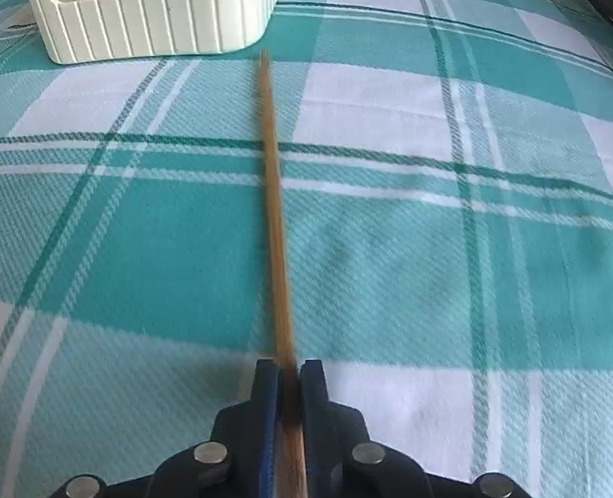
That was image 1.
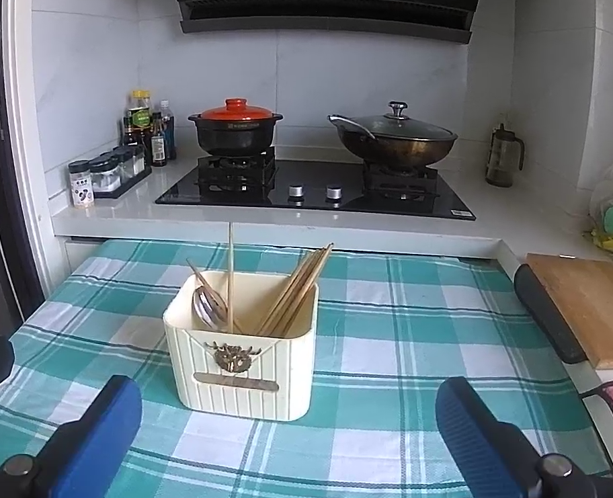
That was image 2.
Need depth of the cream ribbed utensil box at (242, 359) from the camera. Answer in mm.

411 mm.

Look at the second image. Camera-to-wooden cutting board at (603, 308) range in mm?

533 mm.

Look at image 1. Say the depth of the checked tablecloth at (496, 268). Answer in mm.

152 mm.

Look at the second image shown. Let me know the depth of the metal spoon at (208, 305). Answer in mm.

506 mm.

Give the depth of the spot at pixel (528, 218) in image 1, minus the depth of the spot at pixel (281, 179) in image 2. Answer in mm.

-950 mm.

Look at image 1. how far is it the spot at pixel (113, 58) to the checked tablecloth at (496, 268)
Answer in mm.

256 mm.

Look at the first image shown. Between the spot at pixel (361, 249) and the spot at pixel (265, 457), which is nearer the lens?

The spot at pixel (265, 457).

